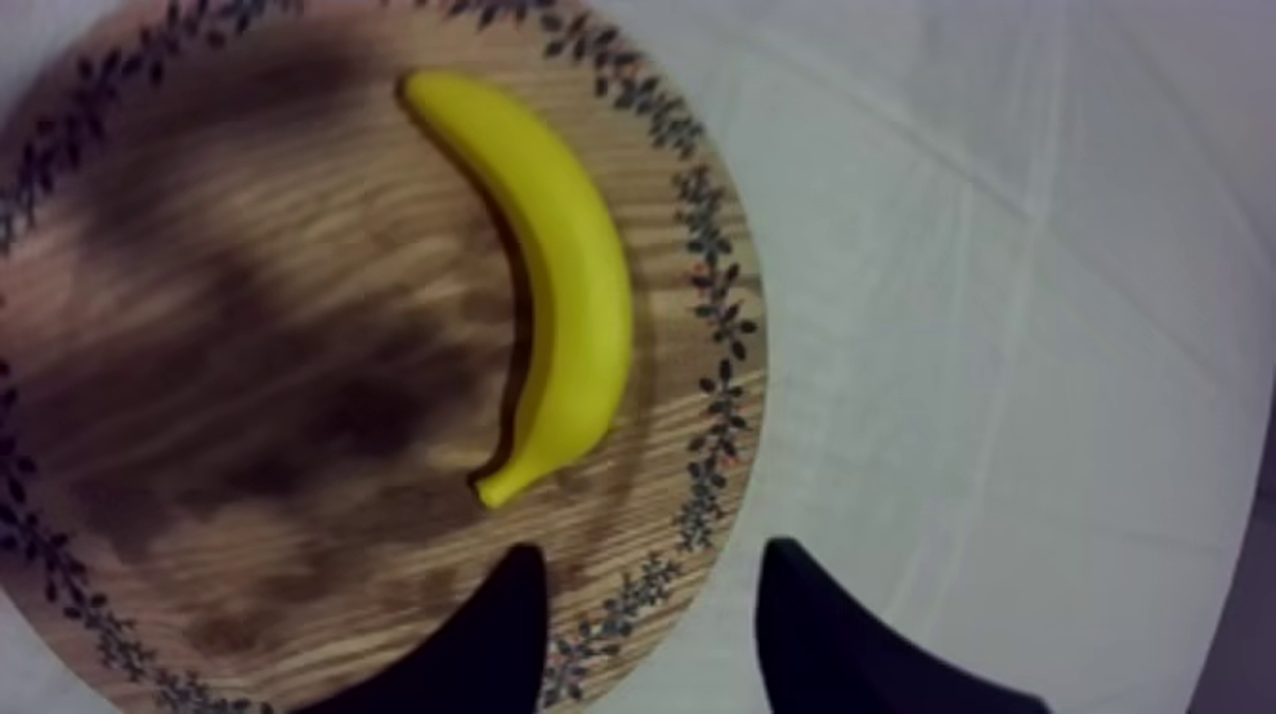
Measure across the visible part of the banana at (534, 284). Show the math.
Actual size ~ 13.7 cm
Endpoints: (498, 89), (568, 462)
Apparent size = sqrt((568 - 498)**2 + (462 - 89)**2) = 380 px
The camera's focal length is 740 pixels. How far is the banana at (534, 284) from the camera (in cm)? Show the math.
Distance from the camera = focal length * actual size / apparent size = 740 * 13.7 / 380 = 26.7 cm
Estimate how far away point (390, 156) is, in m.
0.246
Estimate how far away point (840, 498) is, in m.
0.355
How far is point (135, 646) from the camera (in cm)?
21.4
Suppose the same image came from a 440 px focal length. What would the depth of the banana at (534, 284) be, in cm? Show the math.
Distance from the camera = focal length * actual size / apparent size = 440 * 13.7 / 380 = 15.9 cm
